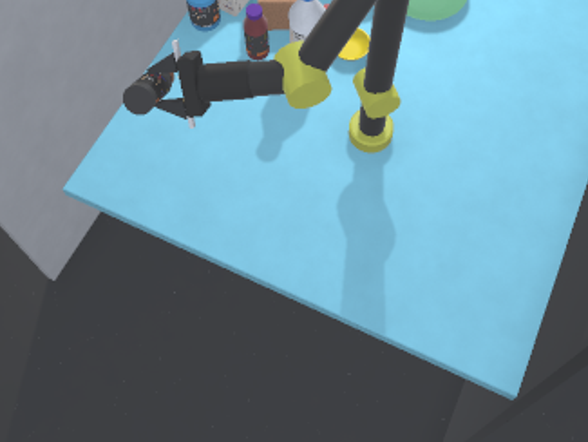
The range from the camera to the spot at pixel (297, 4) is 132 cm.
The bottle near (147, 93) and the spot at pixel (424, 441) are 139 cm apart.
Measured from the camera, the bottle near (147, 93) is 102 cm away.
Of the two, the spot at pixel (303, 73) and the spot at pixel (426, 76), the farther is the spot at pixel (426, 76).
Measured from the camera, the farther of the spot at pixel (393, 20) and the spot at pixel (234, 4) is the spot at pixel (234, 4).
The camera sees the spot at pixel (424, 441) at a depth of 205 cm.
